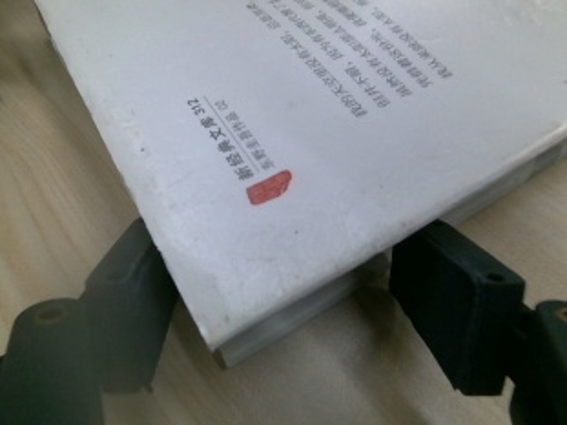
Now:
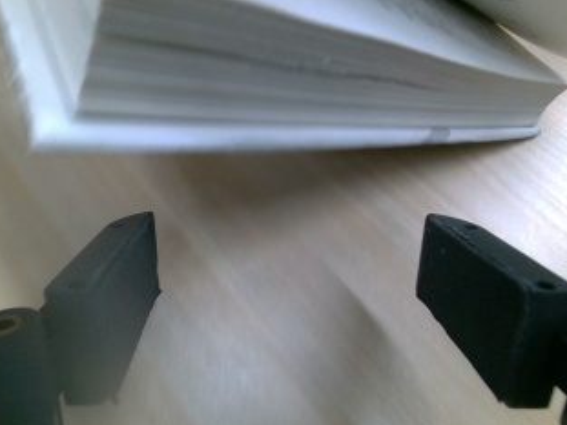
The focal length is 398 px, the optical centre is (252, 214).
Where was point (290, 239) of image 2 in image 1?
hidden
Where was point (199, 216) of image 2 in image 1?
hidden
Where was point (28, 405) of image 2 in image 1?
on the gripper
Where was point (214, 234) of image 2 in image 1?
hidden
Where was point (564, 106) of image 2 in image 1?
out of view
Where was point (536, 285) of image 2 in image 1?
on the gripper
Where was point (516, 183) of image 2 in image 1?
out of view
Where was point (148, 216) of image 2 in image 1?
on the gripper
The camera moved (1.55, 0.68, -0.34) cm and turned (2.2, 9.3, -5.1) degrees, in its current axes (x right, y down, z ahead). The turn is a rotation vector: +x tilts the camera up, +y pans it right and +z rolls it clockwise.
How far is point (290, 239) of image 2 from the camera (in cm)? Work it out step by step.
Match in image 1: hidden, so can't triangulate
Depth ≈ 12.7 cm
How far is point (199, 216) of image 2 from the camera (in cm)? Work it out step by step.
Match in image 1: hidden, so can't triangulate
Depth ≈ 12.4 cm
